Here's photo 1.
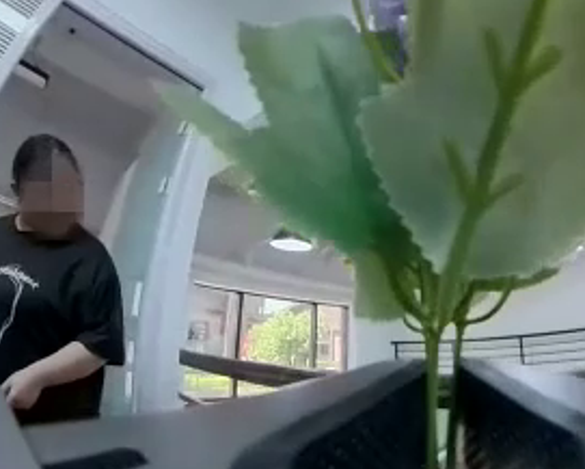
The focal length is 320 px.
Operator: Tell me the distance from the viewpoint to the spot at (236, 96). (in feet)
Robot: 5.7
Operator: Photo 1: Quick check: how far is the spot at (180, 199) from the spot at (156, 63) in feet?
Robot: 2.2
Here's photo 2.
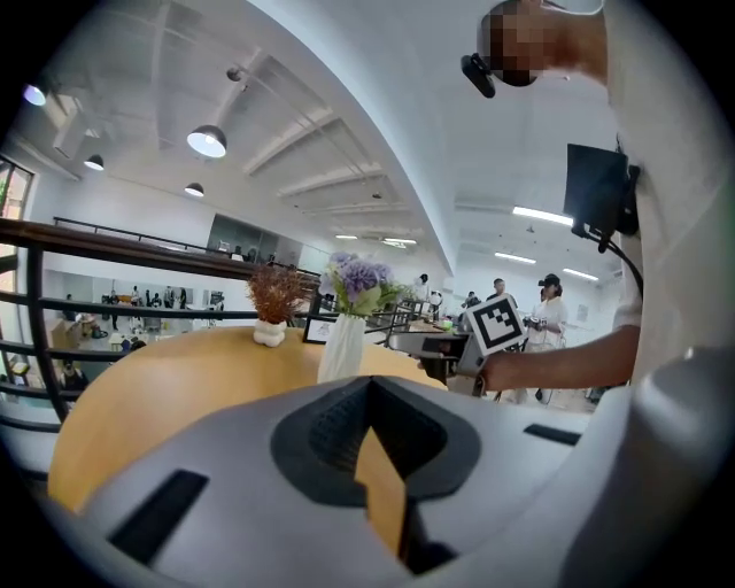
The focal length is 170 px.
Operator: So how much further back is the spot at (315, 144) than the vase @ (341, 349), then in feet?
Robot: 7.8
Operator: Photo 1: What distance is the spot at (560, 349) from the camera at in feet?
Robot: 11.9
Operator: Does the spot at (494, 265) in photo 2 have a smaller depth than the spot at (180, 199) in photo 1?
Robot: Nope.
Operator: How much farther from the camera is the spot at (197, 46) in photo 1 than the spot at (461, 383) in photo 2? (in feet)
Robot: 4.8
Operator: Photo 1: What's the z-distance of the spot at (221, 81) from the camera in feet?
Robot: 5.6
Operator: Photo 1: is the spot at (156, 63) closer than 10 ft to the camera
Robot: Yep.
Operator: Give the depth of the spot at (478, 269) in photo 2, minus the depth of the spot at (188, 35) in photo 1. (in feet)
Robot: 10.2
